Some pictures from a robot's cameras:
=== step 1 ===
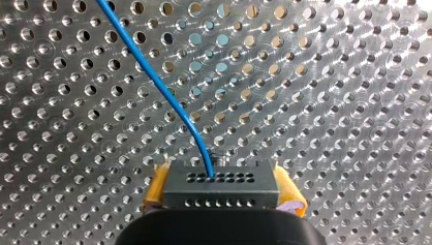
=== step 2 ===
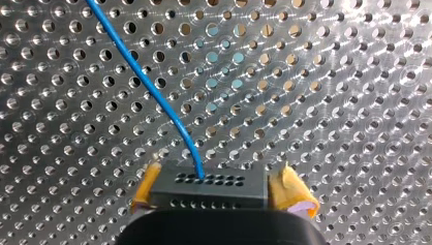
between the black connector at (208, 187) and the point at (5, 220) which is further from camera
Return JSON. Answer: {"answer": "point at (5, 220)"}
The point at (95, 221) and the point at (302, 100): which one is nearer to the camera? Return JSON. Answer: {"answer": "point at (302, 100)"}
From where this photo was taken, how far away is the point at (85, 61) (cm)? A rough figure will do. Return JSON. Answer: {"answer_cm": 24}
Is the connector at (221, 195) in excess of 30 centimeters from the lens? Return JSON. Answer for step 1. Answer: {"answer": false}
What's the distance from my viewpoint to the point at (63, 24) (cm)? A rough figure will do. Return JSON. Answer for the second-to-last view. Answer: {"answer_cm": 23}
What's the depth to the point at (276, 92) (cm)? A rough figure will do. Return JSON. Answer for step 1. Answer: {"answer_cm": 25}
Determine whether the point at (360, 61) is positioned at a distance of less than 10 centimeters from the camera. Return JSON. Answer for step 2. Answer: {"answer": false}
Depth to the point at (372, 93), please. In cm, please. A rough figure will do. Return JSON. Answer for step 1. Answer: {"answer_cm": 25}
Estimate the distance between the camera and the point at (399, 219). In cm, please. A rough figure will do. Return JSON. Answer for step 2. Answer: {"answer_cm": 28}
